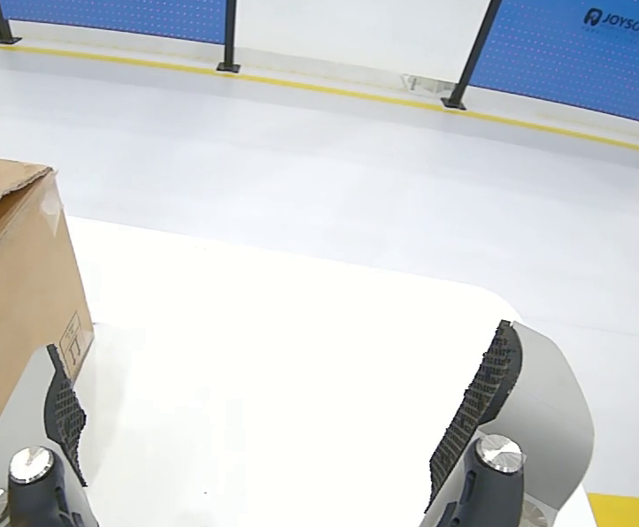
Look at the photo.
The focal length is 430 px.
Between the surface at (200, 439) and the surface at (309, 18), the more distant from the lens is the surface at (309, 18).
The surface at (120, 159) is at a depth of 176 cm.
The depth of the surface at (635, 381) is 129 cm.
